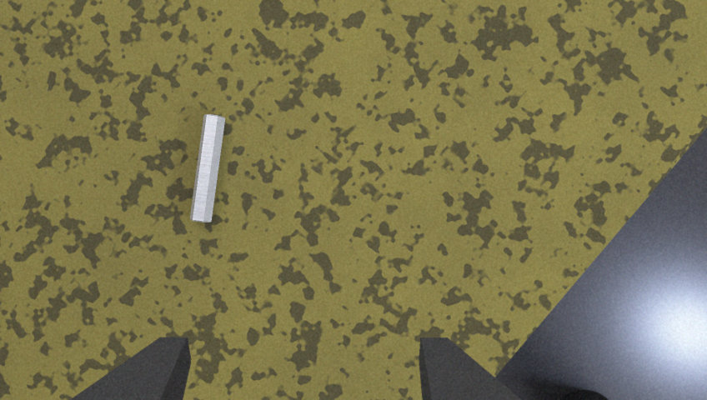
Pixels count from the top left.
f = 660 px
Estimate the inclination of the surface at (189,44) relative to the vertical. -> 90°
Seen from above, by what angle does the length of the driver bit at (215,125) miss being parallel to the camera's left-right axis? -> 82°
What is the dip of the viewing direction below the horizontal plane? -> 88°
